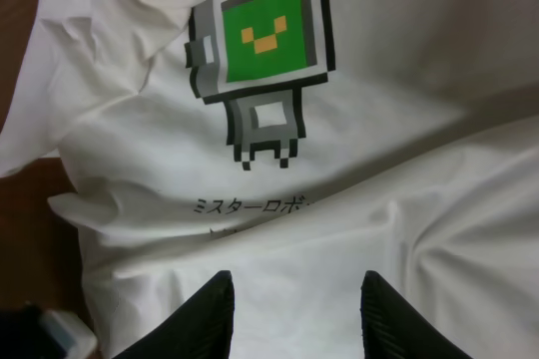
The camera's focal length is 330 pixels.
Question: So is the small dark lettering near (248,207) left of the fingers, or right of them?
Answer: Left.

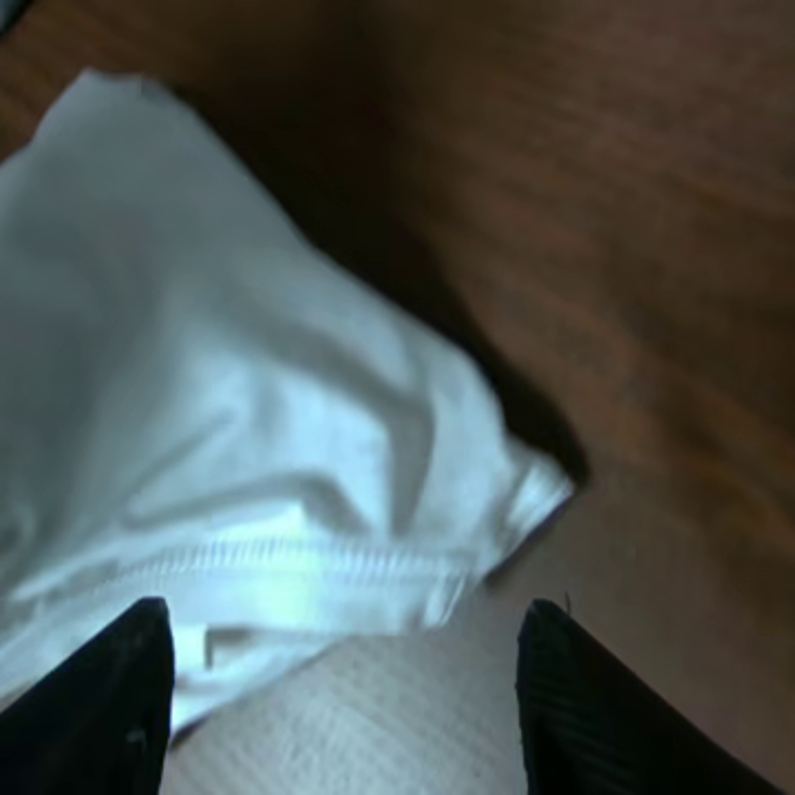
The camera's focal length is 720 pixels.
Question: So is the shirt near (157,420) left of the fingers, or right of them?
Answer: Left.

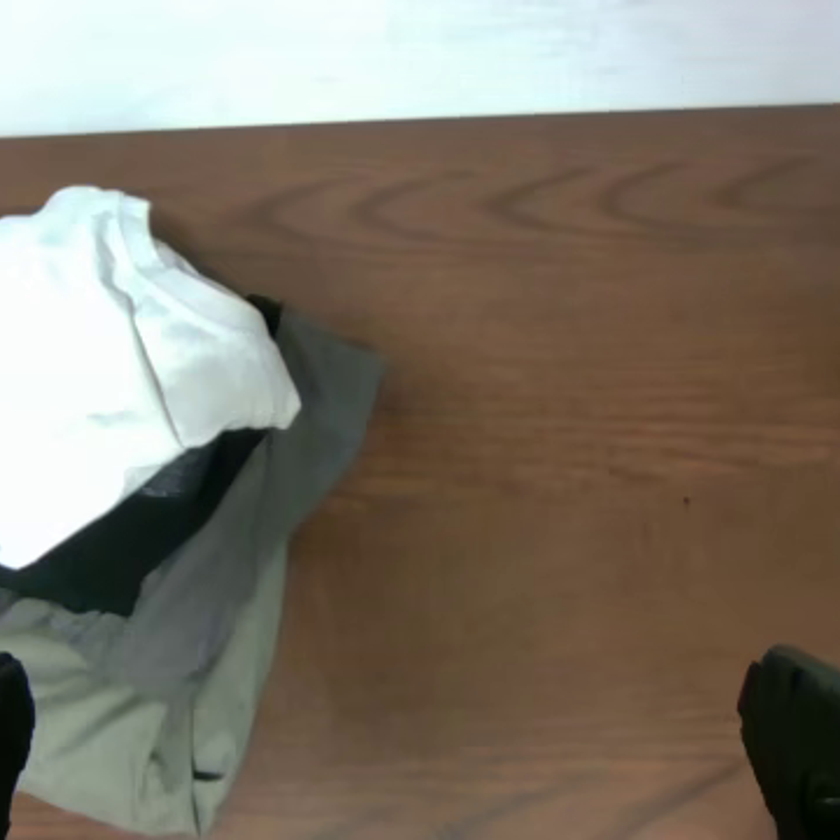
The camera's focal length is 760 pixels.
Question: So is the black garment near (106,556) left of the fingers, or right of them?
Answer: Left.

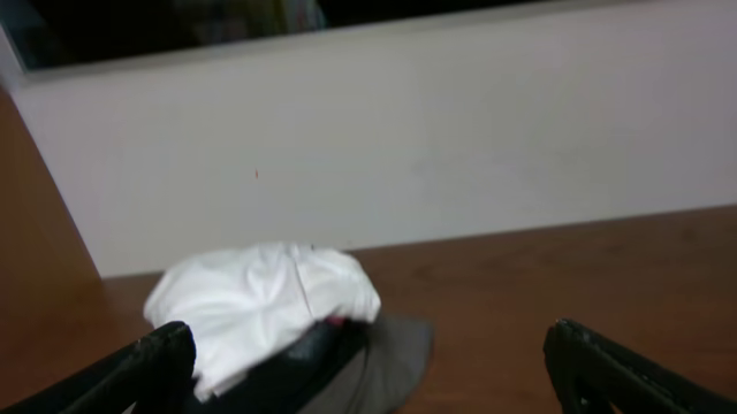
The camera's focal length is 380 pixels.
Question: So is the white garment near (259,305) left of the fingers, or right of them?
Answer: Left.

